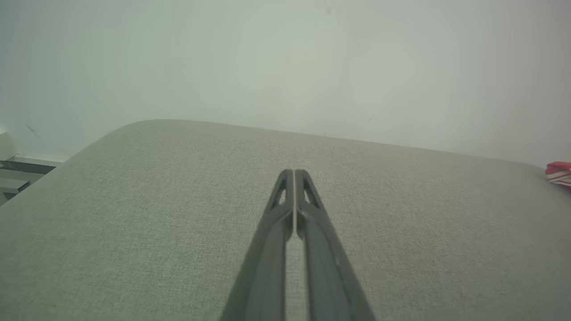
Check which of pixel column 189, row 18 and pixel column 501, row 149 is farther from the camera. Pixel column 501, row 149, I'd say.
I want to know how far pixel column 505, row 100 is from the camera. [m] It's 0.606 m away.
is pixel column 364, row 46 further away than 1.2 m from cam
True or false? false
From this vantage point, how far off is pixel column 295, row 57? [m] Around 0.554 m.
